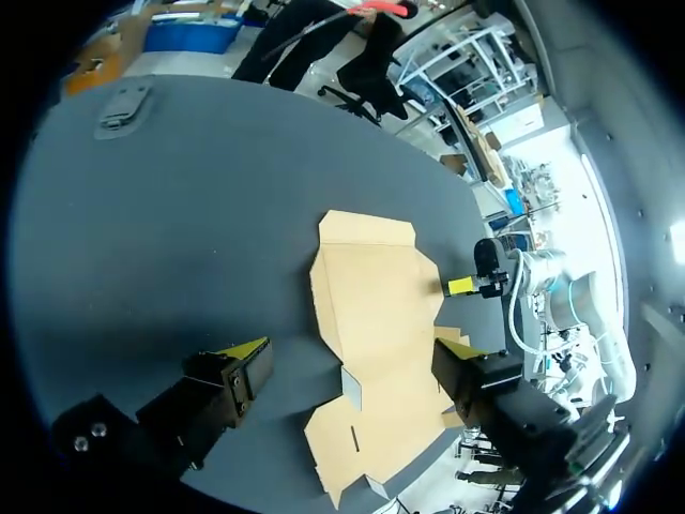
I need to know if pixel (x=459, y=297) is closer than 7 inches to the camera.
No.
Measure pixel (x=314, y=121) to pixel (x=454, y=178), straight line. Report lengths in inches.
Roughly 19.9 inches.
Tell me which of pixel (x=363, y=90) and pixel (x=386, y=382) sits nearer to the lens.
Pixel (x=386, y=382).
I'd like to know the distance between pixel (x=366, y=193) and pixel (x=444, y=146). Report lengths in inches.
Roughly 139.1 inches.
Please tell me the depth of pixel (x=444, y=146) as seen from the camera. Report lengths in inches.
Roughly 119.0 inches.
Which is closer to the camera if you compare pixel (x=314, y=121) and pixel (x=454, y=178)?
Pixel (x=314, y=121).
